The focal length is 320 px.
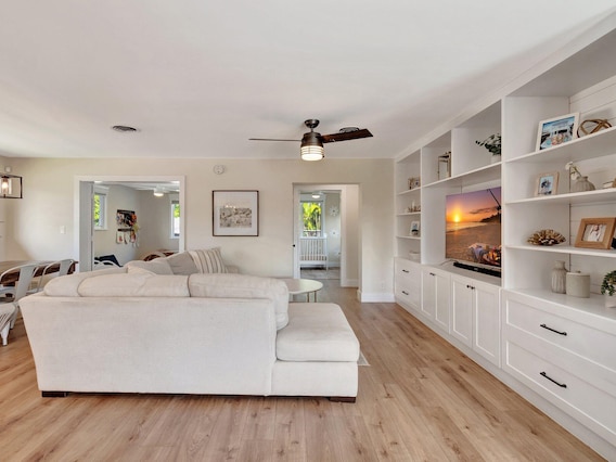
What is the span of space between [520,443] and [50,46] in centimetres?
363

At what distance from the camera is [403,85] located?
2622mm

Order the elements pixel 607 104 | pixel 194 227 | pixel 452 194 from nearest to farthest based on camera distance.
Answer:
1. pixel 607 104
2. pixel 452 194
3. pixel 194 227

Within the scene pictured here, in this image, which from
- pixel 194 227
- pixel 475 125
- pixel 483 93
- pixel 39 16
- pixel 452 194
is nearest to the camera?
pixel 39 16

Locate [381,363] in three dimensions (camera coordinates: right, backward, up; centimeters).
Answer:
(65, -292, -118)

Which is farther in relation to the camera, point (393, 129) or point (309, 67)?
point (393, 129)

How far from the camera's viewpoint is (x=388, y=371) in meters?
2.76

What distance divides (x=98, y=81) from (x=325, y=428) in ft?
9.64

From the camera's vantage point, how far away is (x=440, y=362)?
299 cm

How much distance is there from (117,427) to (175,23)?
2369 millimetres

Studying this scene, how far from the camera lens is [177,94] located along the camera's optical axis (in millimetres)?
2701

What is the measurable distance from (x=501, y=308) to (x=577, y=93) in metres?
1.71

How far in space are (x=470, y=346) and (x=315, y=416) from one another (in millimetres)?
1699

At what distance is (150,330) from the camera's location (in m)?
2.11

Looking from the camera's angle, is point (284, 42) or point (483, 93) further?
point (483, 93)

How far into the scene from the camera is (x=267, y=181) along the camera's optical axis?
207 inches

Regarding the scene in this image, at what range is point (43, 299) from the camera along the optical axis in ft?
6.98

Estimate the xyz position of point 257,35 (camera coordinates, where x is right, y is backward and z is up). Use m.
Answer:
(-0.30, -1.89, 1.14)

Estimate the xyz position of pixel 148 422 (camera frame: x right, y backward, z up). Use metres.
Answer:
(-0.99, -1.97, -1.18)

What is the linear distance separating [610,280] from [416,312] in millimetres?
2558

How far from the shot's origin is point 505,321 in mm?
2521

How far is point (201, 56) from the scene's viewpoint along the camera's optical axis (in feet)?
6.90
